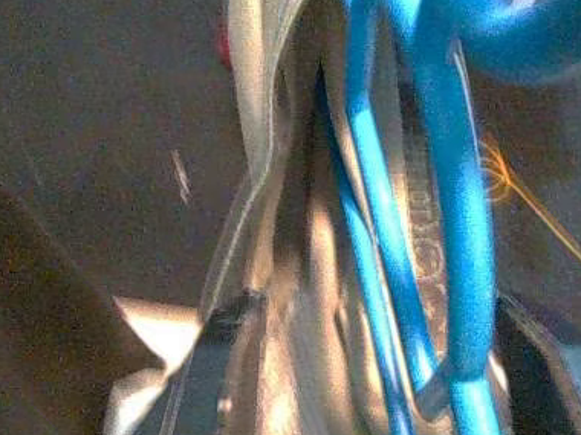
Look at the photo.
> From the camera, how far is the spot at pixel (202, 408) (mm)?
about 79 millimetres
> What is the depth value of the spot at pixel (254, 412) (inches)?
about 3.6 inches
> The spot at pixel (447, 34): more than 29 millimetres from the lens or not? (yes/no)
yes
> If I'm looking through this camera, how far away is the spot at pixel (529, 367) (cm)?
about 8.5 centimetres
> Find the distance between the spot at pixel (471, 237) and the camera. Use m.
about 0.080 metres
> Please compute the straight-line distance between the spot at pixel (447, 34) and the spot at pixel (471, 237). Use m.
about 0.026 metres
